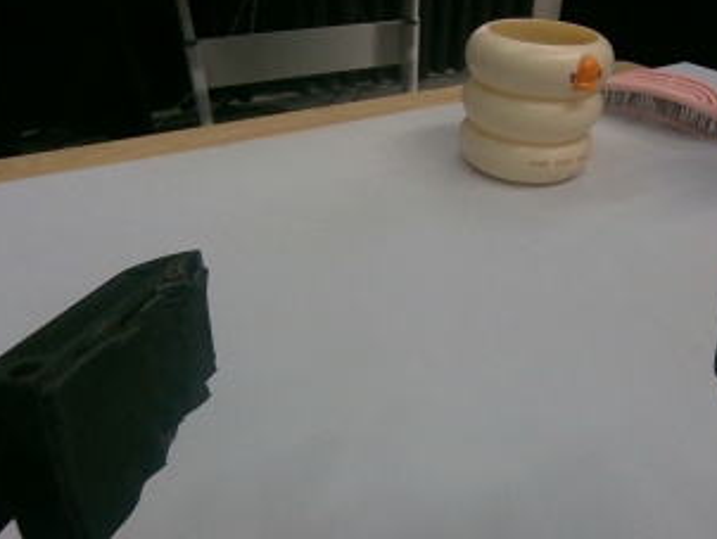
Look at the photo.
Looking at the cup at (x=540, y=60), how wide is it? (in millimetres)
97 mm

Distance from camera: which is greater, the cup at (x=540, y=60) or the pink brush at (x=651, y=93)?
The pink brush

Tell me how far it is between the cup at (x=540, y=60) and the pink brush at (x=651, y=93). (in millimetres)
212 mm

